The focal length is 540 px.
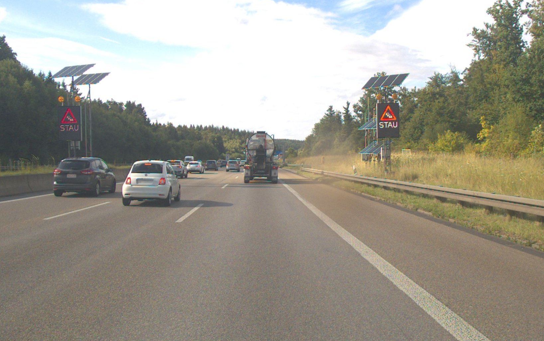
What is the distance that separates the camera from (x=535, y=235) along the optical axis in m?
10.9

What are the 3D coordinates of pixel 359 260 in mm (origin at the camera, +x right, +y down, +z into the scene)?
(1369, 1343, 8451)

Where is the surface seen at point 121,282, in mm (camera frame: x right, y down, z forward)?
(-1892, 1334, 6761)

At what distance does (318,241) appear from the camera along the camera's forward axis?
1050 centimetres

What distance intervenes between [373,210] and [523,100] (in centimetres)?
5666

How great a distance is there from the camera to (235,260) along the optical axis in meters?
8.41

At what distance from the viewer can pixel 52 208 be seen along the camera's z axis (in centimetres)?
1739

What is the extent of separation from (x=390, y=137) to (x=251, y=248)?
1007 inches

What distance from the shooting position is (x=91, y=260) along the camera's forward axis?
8452mm

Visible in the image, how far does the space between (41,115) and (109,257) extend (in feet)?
243

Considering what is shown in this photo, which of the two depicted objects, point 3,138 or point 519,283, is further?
point 3,138

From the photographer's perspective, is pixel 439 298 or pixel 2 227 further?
pixel 2 227

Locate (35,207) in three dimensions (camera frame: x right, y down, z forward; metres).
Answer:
(-7.76, 1.15, 17.68)

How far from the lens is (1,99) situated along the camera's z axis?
70050 mm

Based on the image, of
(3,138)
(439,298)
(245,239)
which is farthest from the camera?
(3,138)

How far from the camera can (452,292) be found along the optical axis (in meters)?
6.39

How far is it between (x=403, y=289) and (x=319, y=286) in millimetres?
1027

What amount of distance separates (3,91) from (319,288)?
243ft

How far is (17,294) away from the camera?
620 cm

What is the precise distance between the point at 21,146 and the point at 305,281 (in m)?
77.6

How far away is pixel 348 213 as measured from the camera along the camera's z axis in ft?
54.3

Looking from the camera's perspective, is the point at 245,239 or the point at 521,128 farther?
the point at 521,128

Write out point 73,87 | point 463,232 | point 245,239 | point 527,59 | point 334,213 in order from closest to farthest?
point 245,239
point 463,232
point 334,213
point 73,87
point 527,59
